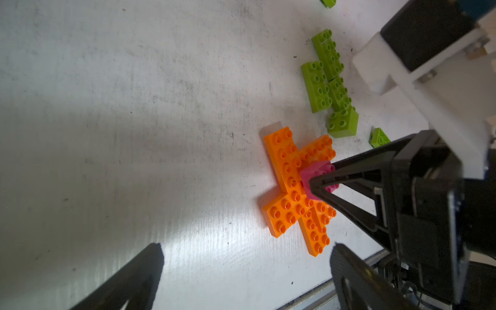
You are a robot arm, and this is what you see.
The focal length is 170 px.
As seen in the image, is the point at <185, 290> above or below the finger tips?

below

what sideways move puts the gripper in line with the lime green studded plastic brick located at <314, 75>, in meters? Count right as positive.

+0.090

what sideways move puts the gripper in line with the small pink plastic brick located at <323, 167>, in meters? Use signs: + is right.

+0.081

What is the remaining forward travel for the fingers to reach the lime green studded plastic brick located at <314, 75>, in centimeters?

18.7

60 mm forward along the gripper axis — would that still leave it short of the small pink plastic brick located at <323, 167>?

yes

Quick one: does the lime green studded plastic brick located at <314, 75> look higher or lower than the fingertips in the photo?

higher

